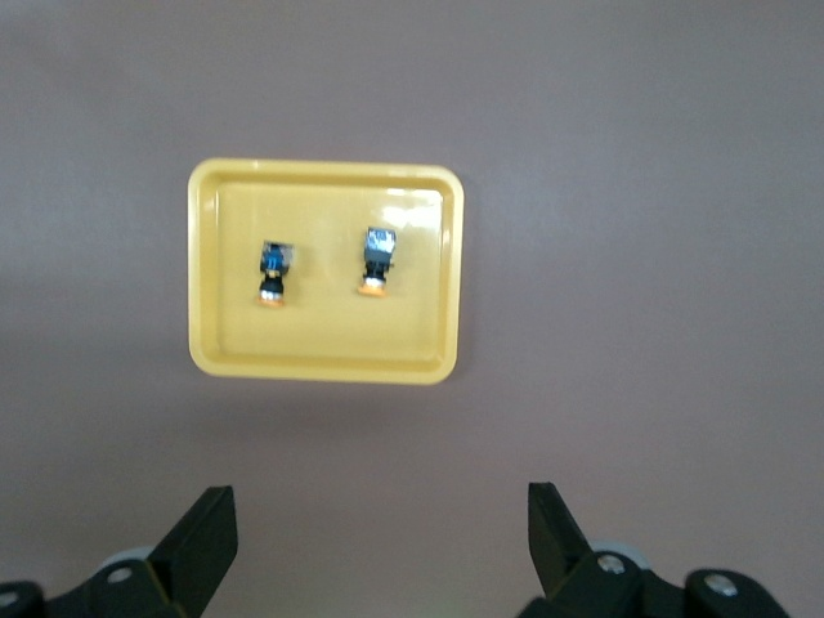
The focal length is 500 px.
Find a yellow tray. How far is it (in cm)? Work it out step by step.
Position in the image: (330, 334)
Opposite edges: (188, 265), (460, 276)
Size in pixels = √((460 - 188)² + (276 - 265)²) = 272 px
Actual size ≈ 33.3 cm
Distance from the camera = focal length × actual size / size in pixels = 500 × 33.3 / 272 = 61.2 cm
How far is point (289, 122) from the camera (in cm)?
61.4
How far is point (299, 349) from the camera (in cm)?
64.5
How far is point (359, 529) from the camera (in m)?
0.665
